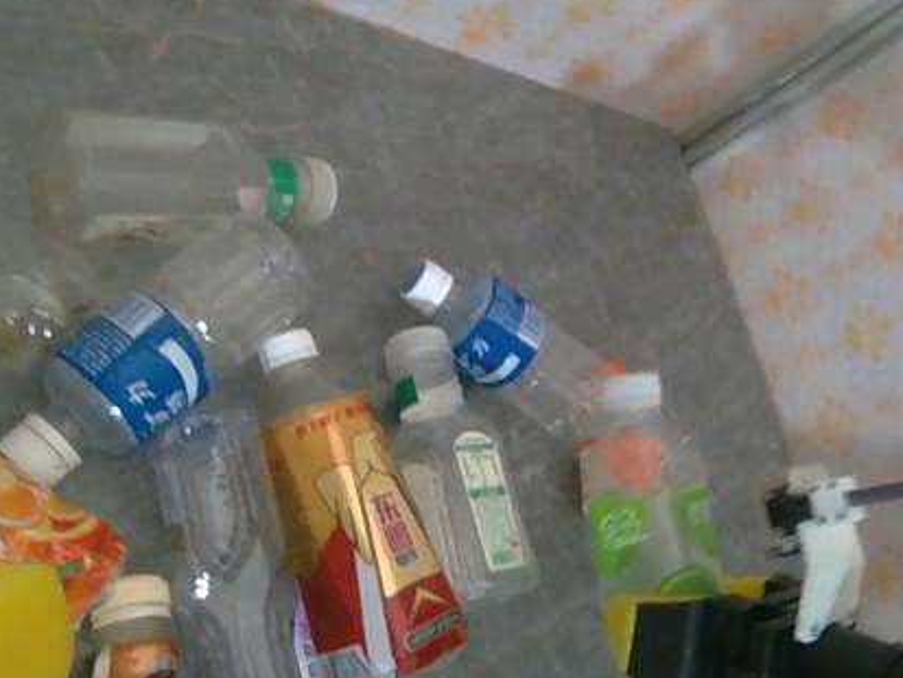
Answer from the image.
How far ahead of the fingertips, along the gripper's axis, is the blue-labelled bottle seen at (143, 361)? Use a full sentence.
To be level with the blue-labelled bottle seen at (143, 361), the gripper must still advance 10.0 inches.
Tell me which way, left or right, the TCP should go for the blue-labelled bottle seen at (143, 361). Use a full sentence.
Relative to my fingers, the blue-labelled bottle seen at (143, 361) is on my left.
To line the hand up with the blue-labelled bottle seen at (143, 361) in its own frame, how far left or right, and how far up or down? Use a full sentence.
The alignment correction needed for the blue-labelled bottle seen at (143, 361) in the gripper's frame is 6.0 inches to the left and 5.2 inches down.
